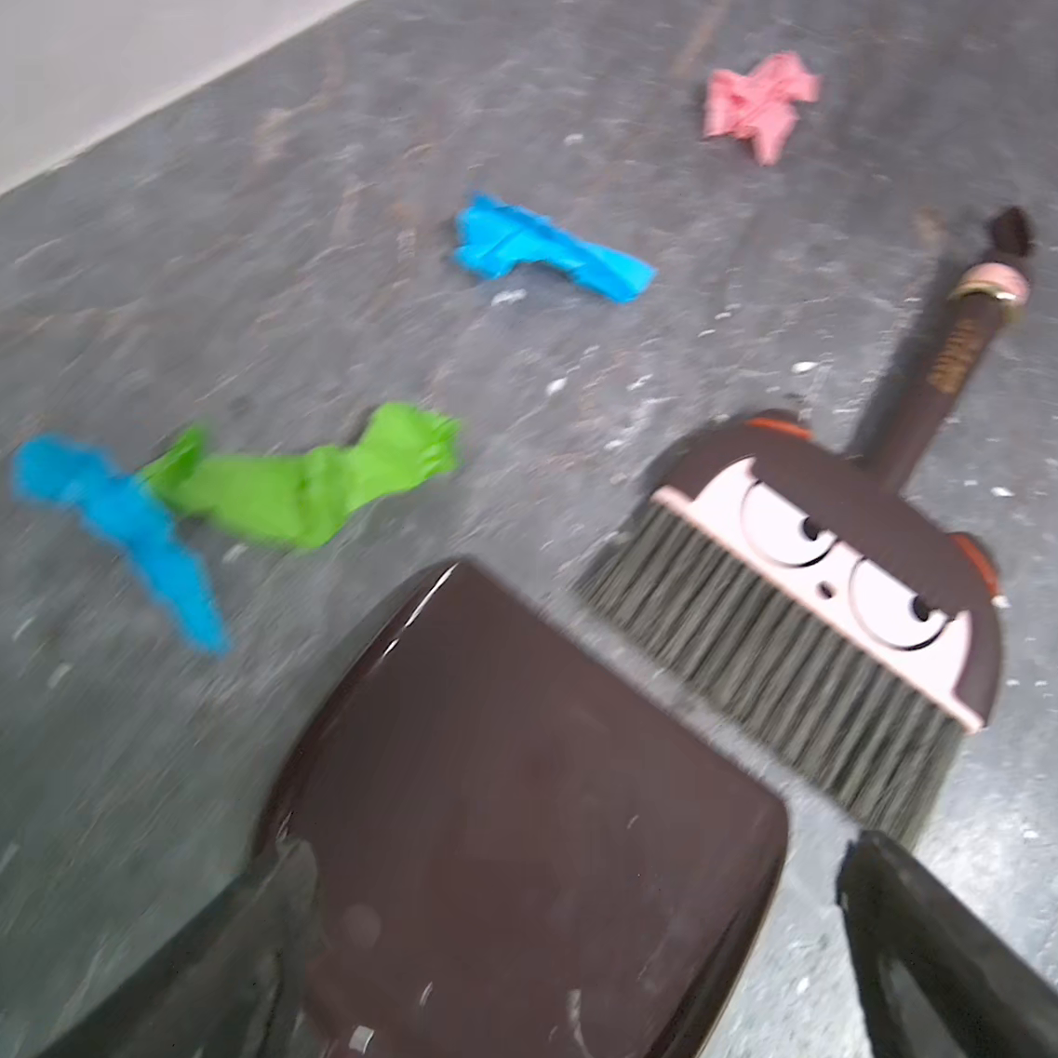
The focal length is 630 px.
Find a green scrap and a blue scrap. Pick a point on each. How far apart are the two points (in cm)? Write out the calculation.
Green scrap: pixel (286, 501), depth ≈ 25.4 cm
Blue scrap: pixel (502, 234), depth ≈ 29.9 cm
Gap in the image plane ≈ 14.7 cm
Depth gap = 29.9 − 25.4 = 4.5 cm
Total distance = √(gap in the image plane² + depth gap²) = √(14.7² + 4.5²) = 15.4 cm
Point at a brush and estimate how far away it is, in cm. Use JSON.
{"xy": [776, 579], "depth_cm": 25.8}
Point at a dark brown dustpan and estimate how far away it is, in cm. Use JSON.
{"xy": [553, 853], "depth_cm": 22.6}
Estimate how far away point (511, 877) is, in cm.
22.3
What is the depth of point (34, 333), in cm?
28.6
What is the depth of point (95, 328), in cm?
28.9
